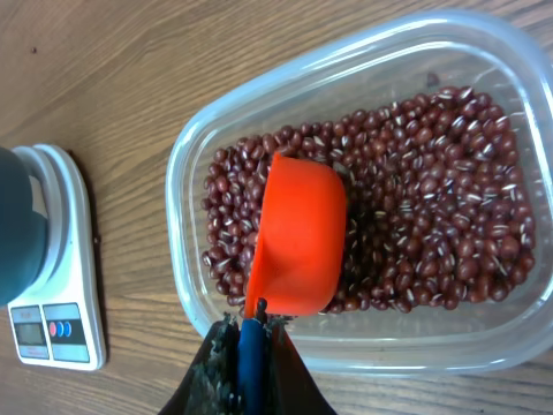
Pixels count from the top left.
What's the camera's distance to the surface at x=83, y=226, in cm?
The camera is 32.8cm from the surface at x=83, y=226.
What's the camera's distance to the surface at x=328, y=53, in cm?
The camera is 13.8cm from the surface at x=328, y=53.
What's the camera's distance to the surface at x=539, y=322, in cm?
The camera is 10.5cm from the surface at x=539, y=322.
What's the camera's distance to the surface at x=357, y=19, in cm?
The camera is 20.9cm from the surface at x=357, y=19.
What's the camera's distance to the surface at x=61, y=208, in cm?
The camera is 32.0cm from the surface at x=61, y=208.
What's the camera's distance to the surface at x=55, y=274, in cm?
The camera is 33.7cm from the surface at x=55, y=274.
